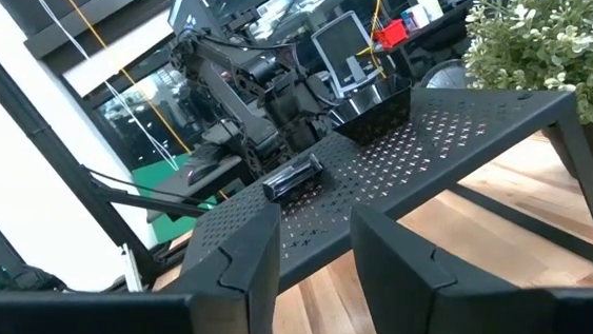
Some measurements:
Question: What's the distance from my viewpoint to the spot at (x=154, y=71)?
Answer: 337.0 centimetres

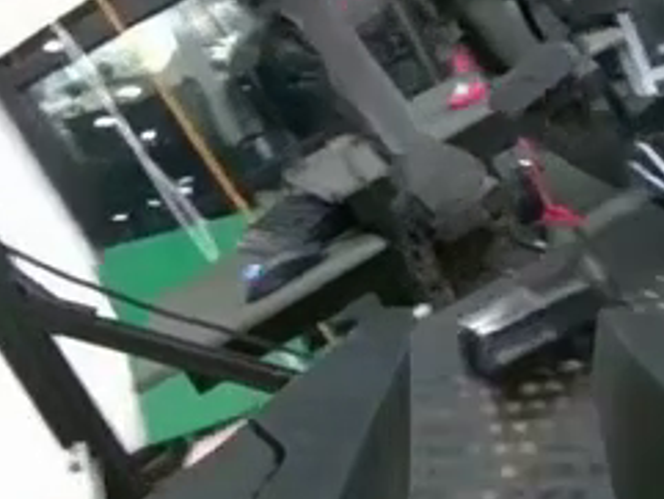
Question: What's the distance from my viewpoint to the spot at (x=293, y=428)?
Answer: 7.5 centimetres

